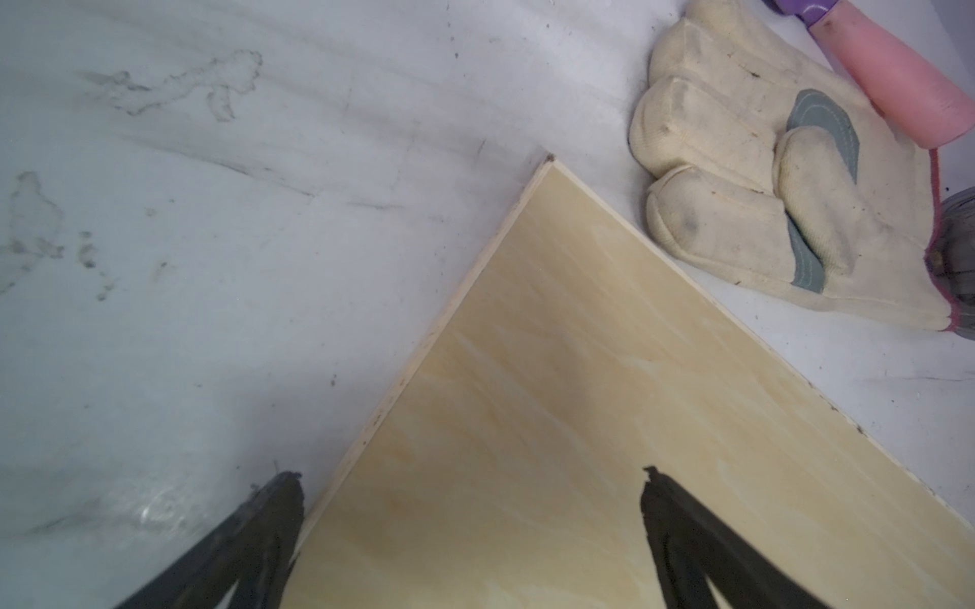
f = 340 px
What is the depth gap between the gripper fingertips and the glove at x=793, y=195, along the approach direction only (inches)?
around 4 inches
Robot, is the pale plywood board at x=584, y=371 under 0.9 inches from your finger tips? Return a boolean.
false
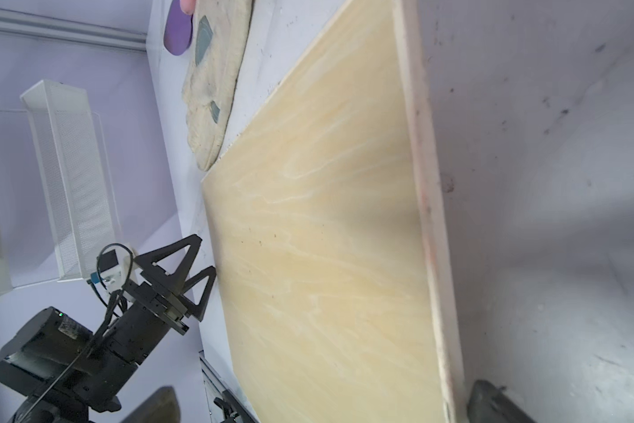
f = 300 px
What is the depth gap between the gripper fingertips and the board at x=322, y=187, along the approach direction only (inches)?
around 4 inches
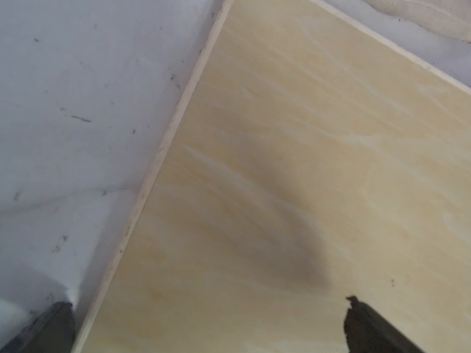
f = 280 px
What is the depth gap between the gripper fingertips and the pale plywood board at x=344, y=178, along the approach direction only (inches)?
around 2 inches
